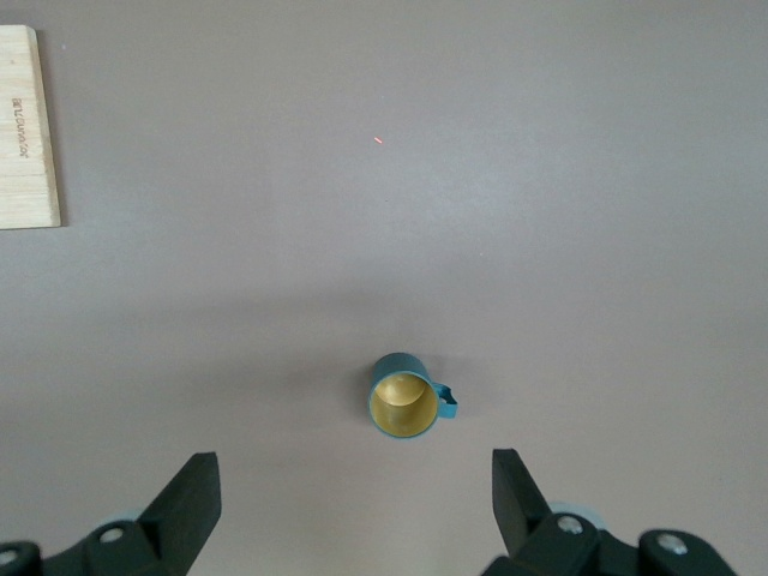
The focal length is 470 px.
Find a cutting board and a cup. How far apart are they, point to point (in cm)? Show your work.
Cutting board: at (28, 179), depth ≈ 56.6 cm
Cup: at (406, 402), depth ≈ 62.0 cm
Offset across the image ≈ 54.8 cm
Depth offset = 62.0 - 56.6 = 5.4 cm
Total distance = √(offset across the image² + depth offset²) = √(54.8² + 5.4²) = 55.1 cm
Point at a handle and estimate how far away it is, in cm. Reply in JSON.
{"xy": [449, 405], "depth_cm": 54.0}
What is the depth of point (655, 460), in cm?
63.7
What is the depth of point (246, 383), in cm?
62.1
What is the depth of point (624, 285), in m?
0.61
